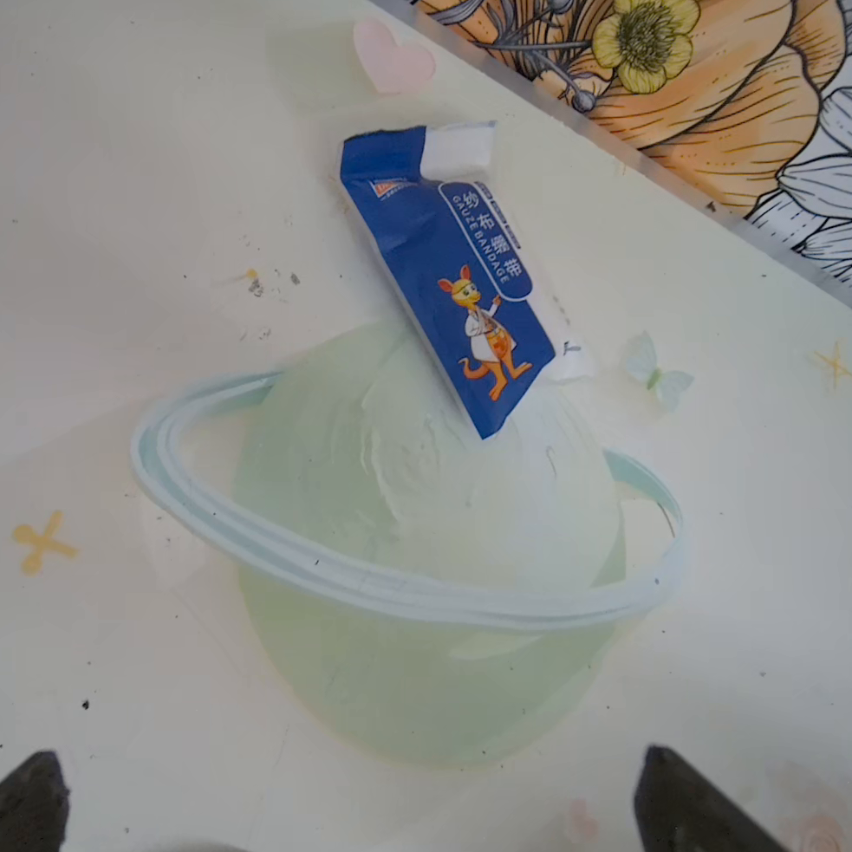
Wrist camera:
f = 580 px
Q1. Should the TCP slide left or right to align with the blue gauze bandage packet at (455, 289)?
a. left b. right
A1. b

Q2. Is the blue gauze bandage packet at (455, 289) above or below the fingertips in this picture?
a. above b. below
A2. a

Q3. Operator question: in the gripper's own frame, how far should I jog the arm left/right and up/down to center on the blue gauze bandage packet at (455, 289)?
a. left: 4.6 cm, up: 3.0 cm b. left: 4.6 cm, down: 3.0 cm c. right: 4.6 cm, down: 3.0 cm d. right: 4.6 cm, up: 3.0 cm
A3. d

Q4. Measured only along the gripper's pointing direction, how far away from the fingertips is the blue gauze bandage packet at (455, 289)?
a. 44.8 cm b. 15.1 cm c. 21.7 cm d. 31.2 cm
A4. c

